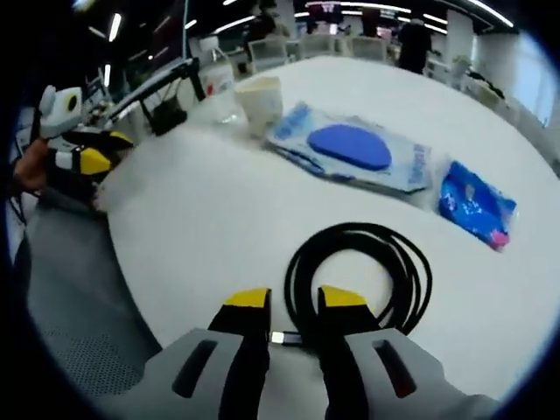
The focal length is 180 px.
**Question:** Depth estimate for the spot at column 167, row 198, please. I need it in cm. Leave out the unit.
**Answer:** 21.1

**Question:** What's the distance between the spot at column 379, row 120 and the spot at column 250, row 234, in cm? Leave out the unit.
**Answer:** 27.2

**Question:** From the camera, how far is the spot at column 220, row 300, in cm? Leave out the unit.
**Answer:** 12.8

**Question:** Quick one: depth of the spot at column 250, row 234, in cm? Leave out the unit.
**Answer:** 16.4

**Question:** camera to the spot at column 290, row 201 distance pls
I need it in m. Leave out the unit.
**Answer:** 0.181

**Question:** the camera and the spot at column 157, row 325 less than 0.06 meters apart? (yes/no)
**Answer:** no

